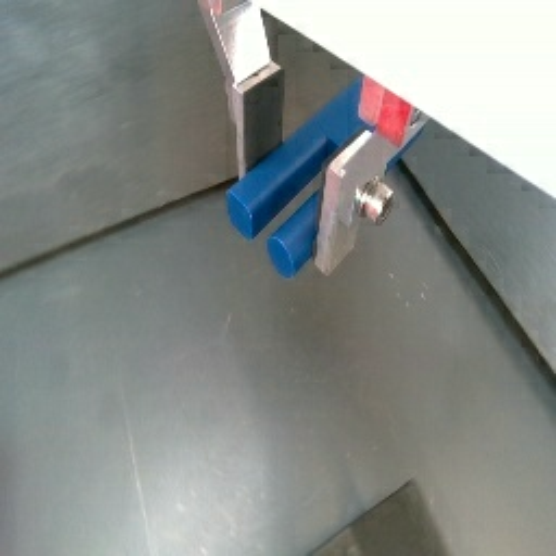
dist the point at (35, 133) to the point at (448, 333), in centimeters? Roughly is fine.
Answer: 30 centimeters
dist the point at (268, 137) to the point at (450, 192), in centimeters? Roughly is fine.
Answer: 17 centimeters
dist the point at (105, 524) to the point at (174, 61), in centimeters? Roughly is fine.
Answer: 23 centimeters
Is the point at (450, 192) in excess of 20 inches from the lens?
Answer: No
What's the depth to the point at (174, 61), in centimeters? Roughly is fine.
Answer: 25 centimeters
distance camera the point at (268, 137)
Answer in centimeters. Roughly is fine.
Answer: 15 centimeters
